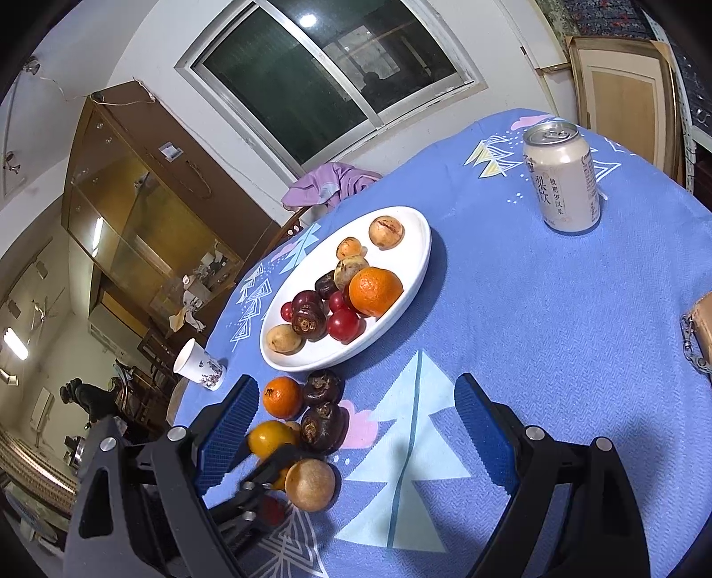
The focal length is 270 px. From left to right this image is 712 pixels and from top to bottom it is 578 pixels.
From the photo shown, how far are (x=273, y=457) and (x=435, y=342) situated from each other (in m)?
0.16

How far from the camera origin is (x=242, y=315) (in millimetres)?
574

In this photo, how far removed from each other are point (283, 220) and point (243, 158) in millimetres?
455

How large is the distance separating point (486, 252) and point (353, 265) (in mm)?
143

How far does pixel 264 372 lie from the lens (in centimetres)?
36.1

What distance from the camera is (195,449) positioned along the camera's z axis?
63mm

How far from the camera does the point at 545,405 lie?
0.436 ft

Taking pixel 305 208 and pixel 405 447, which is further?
pixel 305 208

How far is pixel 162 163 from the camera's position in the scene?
0.93 m

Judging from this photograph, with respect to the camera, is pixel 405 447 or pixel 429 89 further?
pixel 429 89

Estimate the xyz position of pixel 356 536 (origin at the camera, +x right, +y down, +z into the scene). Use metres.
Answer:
(-0.001, 0.169, 0.144)

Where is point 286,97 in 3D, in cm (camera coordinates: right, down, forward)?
(-38.6, -111.7, 114.3)

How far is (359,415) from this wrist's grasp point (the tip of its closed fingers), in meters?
0.11

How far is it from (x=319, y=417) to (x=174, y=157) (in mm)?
1453

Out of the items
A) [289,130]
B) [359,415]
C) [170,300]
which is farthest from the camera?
[170,300]

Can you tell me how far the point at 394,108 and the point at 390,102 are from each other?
0.04 metres

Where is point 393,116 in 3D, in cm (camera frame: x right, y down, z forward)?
(17.9, -94.9, 114.9)

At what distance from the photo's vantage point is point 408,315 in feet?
0.86

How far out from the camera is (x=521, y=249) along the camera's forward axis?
221 millimetres

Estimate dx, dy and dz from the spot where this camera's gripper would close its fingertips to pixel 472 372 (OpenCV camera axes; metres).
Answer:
(0.083, 0.014, 0.055)

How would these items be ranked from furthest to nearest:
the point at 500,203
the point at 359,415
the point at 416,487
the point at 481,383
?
the point at 500,203
the point at 359,415
the point at 481,383
the point at 416,487

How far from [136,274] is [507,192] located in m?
2.08

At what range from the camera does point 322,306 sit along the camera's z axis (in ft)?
1.08

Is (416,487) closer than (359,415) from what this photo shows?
Yes

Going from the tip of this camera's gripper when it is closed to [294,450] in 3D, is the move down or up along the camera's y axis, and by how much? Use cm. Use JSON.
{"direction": "down", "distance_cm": 7.5}

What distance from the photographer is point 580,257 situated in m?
0.17

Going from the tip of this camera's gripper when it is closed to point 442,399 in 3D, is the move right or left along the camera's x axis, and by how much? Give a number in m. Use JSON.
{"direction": "right", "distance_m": 0.061}
